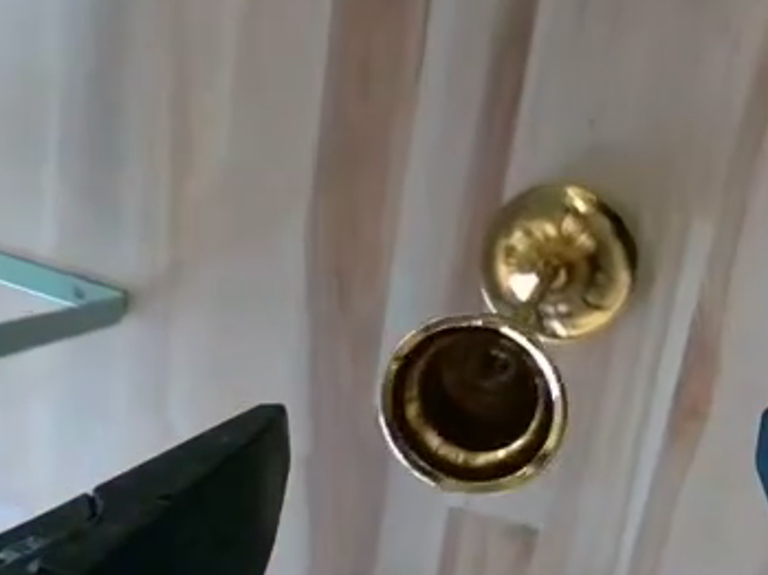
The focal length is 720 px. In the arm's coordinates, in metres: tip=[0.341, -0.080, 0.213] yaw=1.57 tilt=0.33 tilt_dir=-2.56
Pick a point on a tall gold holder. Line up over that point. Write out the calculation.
Tall gold holder: at (472, 402)
Going straight down, the gripper lands at: (536, 426)
Offset right in the image ≈ -0.012 m
Offset up in the image ≈ 0.004 m
Image right, in the arm's axes = (cos(yaw), sin(yaw)) = (cos(1.57), sin(1.57)) = (0.001, 1.000)
Image up, in the arm's axes = (-sin(yaw), cos(yaw)) = (-1.000, 0.001)
Move = offset right * image right + offset up * image up = -0.012 * (0.001, 1.000) + 0.004 * (-1.000, 0.001) = (-0.004, -0.012) m
Target = tip + move = (0.341, -0.080) + (-0.004, -0.012) = (0.337, -0.092) m
Distance to move = sqrt((-0.004)^2 + (-0.012)^2) = 0.013 m
Lined up already (within 0.02 m)? 0.013 < 0.02, so yes
